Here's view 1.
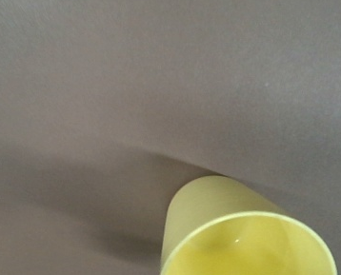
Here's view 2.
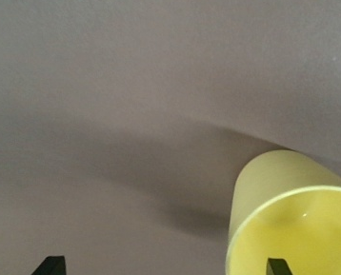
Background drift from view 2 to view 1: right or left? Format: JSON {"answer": "left"}
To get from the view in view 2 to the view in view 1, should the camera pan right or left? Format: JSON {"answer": "right"}
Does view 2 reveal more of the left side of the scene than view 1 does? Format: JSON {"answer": "yes"}
